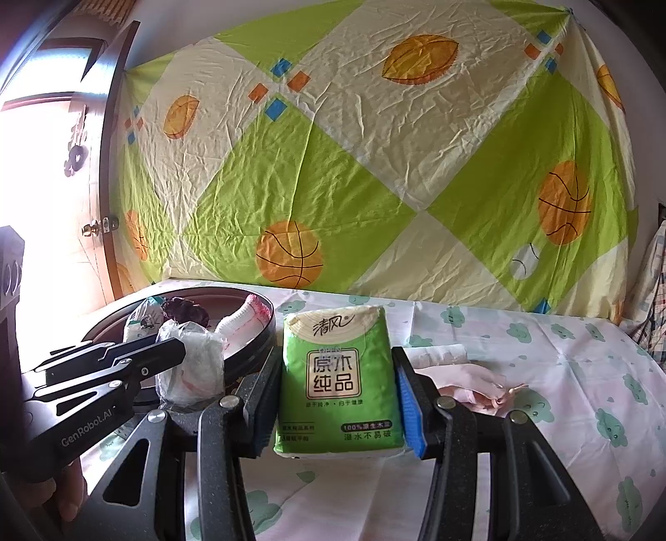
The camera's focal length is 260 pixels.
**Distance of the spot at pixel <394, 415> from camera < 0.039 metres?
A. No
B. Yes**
A

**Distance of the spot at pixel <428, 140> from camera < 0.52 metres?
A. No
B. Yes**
B

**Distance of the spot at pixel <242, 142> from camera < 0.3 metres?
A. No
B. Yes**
A

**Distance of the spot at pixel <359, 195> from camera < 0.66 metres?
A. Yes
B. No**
A

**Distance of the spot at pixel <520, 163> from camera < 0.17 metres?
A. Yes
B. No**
B

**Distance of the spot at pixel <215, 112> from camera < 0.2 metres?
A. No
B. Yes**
A

